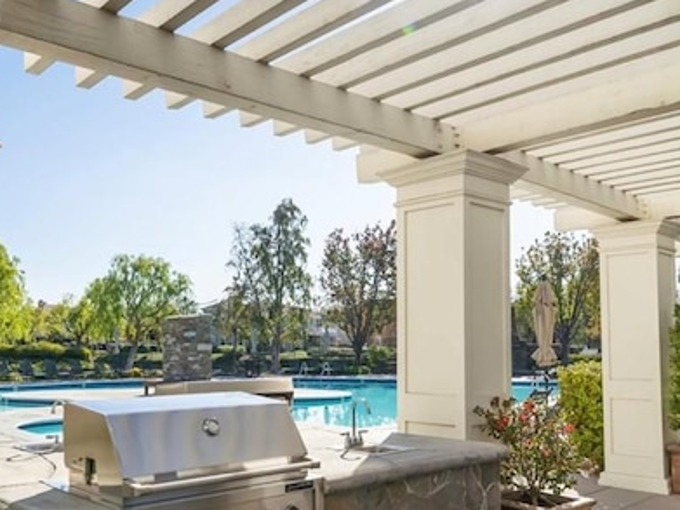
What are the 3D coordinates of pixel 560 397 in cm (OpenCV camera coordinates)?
(260, 171, 837)

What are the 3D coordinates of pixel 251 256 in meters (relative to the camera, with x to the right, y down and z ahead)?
(-3.63, 0.08, 27.48)

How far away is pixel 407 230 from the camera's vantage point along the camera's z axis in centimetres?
496

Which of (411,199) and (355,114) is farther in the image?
(411,199)

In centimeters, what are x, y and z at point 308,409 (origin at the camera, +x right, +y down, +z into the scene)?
(-70, 341, 1486)

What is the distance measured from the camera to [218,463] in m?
2.55

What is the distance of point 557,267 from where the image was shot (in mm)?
23065

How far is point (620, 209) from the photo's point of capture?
22.7 feet

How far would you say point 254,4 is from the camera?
2963mm

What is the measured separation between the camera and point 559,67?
12.7 ft

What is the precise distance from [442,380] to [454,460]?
0.97 meters

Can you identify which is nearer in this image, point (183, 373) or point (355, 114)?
point (355, 114)

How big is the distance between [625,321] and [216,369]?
67.5ft

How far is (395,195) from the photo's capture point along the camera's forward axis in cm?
506

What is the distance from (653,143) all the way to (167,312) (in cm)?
2453

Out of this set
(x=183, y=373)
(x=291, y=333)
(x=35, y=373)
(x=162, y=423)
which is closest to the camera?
(x=162, y=423)

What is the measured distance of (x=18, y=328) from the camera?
22.0m

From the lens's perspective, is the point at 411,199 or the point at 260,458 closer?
the point at 260,458

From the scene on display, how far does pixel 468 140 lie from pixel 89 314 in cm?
2546

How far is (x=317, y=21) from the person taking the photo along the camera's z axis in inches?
123

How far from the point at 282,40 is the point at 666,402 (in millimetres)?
5784

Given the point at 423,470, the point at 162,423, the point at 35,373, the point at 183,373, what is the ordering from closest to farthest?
the point at 162,423
the point at 423,470
the point at 183,373
the point at 35,373

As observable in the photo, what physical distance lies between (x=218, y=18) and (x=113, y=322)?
2568 centimetres
